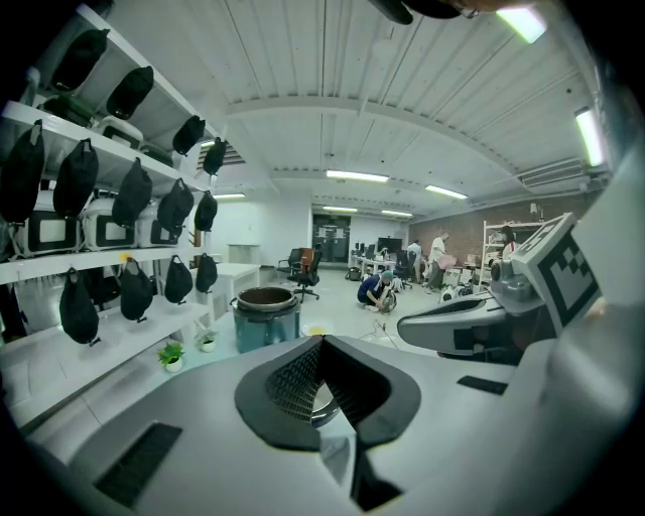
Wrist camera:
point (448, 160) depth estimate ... 2.075 m
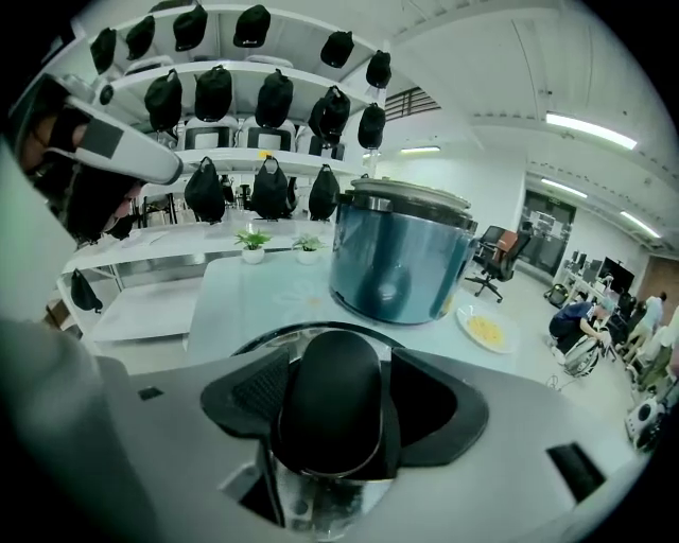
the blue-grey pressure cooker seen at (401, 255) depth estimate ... 0.194 m
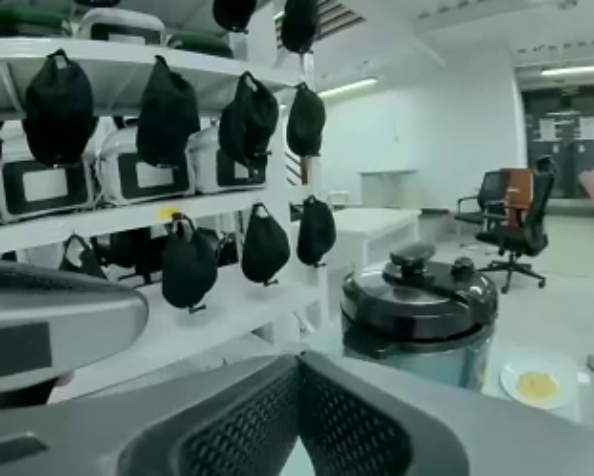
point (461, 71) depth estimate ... 3.596 m
